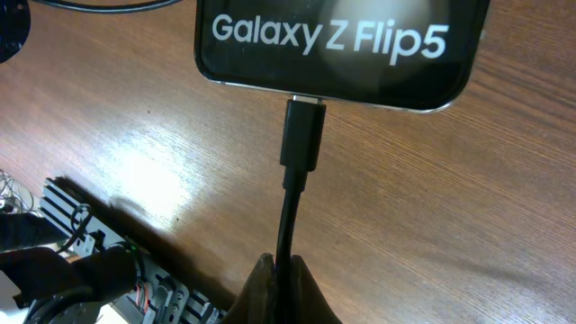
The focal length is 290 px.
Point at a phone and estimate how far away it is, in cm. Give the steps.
Pixel: (376, 52)
Endpoints: (194, 55), (473, 55)
Size in the image = 473 - 194 = 279 px
Physical size ≈ 6.8 cm
Distance from the camera = focal length · physical size / size in the image = 290 · 6.8 / 279 = 7.1 cm
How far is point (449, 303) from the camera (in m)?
0.278
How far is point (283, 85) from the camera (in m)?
0.075
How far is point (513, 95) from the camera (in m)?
0.251
